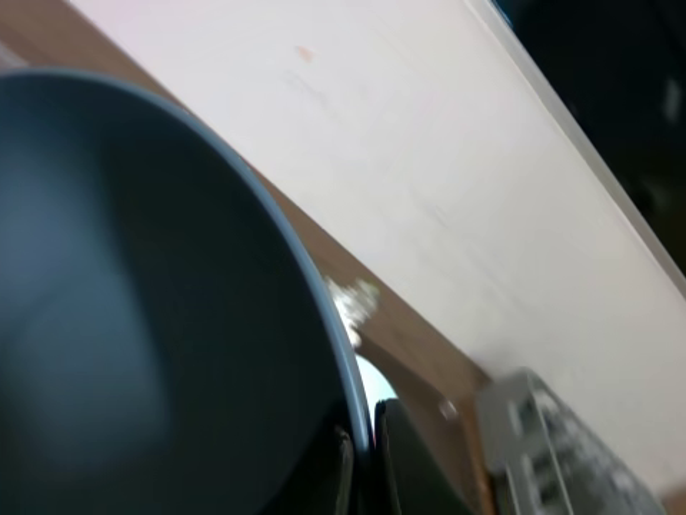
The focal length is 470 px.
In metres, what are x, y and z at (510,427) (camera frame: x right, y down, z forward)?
(0.251, 0.252, 0.676)

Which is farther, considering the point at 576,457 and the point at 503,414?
the point at 576,457

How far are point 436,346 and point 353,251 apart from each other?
217mm

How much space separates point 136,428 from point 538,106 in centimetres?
61.4

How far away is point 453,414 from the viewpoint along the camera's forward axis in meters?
0.67

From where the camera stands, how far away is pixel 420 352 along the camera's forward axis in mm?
718

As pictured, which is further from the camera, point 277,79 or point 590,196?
point 590,196

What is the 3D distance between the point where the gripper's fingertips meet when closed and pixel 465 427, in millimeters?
650

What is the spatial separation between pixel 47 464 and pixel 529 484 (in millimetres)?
598

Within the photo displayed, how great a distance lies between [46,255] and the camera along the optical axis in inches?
6.21

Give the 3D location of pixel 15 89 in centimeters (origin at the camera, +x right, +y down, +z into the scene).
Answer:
(-8.7, -4.5, 12.8)

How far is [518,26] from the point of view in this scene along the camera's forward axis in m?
0.63

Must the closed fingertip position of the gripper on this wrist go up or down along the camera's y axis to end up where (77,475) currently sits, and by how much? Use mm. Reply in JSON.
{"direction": "down", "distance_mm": 36}

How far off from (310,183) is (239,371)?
56.5 centimetres

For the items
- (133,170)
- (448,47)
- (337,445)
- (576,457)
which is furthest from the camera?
(576,457)

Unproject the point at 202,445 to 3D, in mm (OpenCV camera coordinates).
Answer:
(-42, 57, 142)

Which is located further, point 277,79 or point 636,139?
point 636,139

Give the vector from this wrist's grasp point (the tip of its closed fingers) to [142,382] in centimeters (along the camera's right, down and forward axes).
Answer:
(-6.9, 0.6, 5.7)

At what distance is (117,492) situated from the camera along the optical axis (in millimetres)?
148

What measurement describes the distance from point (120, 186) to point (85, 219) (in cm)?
2.0

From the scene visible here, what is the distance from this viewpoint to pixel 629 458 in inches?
39.40

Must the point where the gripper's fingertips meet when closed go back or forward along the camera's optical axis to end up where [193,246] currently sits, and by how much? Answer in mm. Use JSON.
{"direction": "forward", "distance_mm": 48}

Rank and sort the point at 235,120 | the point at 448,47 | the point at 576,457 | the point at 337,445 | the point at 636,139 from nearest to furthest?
the point at 337,445 → the point at 448,47 → the point at 235,120 → the point at 636,139 → the point at 576,457

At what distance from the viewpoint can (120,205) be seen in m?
0.15

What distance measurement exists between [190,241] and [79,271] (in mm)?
45

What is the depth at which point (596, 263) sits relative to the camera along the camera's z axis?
2.392 ft

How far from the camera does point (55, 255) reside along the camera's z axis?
15.8cm
